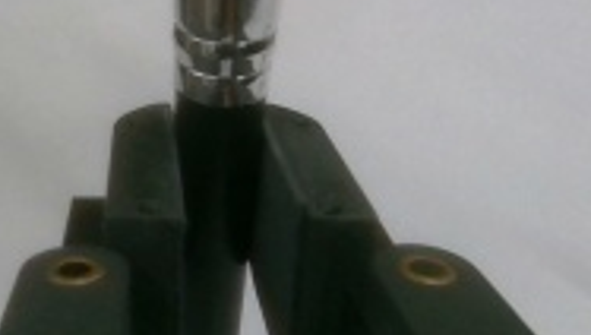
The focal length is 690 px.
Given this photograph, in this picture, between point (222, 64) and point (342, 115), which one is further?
point (342, 115)

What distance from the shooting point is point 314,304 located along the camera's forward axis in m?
0.077

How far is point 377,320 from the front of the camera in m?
0.070

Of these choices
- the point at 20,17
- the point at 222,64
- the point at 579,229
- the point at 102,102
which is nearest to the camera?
the point at 222,64

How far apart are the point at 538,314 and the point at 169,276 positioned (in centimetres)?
19.7

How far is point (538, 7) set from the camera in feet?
1.311

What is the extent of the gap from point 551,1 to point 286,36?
150 millimetres

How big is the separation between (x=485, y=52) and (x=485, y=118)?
55 millimetres

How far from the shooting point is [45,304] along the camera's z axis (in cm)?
6.0

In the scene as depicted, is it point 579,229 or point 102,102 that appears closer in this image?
point 579,229

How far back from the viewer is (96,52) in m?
0.337

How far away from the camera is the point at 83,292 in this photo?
0.205 feet

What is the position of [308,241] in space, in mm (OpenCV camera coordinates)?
(1, 8, 75)

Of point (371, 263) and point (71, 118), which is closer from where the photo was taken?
point (371, 263)

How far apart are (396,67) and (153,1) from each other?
139mm

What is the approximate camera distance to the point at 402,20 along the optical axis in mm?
380

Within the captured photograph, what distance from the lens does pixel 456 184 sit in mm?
288

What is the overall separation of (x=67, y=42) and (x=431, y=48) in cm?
18.5

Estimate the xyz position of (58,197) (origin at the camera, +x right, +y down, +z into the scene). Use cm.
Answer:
(-9.3, 1.2, 26.0)

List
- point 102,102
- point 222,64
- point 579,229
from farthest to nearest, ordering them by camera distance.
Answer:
1. point 102,102
2. point 579,229
3. point 222,64

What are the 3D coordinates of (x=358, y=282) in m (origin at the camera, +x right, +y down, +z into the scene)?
(0.006, 0.012, 0.075)

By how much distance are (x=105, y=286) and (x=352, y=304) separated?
27mm

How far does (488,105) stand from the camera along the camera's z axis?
32.9cm
